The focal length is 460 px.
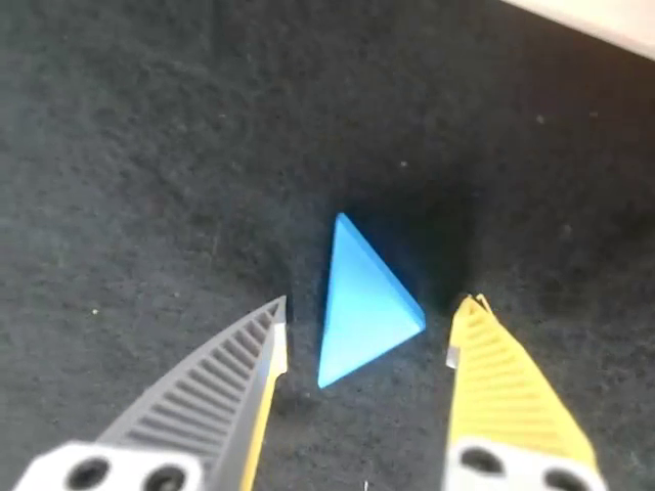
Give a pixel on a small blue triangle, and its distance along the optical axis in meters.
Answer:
(360,302), 0.112 meters

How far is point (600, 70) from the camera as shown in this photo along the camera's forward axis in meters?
0.09

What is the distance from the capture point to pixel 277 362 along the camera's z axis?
0.11m

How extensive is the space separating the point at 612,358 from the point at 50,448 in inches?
6.51

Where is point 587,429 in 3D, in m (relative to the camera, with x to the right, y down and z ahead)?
(0.078, 0.054, 0.133)

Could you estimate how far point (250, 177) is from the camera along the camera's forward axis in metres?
0.11

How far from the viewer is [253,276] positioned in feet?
0.38

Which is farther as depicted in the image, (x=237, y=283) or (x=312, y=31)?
(x=237, y=283)

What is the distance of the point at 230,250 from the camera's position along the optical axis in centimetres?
11.3

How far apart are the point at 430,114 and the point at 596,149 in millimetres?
37

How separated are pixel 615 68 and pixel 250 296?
0.10 metres

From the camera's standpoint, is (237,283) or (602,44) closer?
(602,44)

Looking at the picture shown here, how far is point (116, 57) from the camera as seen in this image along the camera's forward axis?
9.5 cm

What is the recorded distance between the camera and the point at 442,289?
0.12m

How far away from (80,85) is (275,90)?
0.133 ft

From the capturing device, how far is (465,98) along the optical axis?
9.7 cm

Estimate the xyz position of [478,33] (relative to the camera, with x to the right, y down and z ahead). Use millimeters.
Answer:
(32, -41, 92)
